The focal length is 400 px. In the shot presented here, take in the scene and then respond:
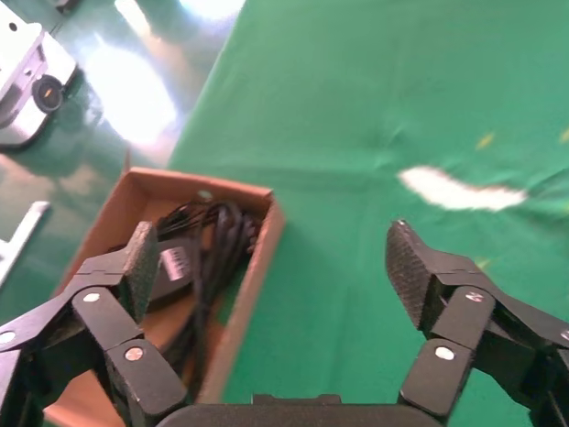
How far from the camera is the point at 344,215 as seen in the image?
1.331 feet

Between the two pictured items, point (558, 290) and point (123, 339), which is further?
point (558, 290)

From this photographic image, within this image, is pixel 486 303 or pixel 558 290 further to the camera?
pixel 558 290

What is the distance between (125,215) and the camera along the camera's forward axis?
0.468 metres

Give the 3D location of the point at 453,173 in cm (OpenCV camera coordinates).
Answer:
(16.1, -3.8, 40.1)

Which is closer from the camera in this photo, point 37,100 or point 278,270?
point 278,270

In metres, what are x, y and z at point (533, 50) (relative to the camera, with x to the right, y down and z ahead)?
(0.263, -0.173, 0.448)

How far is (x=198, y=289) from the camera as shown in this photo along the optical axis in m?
0.380

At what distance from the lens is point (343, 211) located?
408 millimetres

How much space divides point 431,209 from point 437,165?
0.165 feet

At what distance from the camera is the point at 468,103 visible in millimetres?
436

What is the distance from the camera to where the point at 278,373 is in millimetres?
346

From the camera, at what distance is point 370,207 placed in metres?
0.404

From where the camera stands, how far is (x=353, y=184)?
1.381ft

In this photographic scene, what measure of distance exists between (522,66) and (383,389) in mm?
361

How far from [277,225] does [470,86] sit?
259 millimetres

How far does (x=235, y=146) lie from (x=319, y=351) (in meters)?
0.260
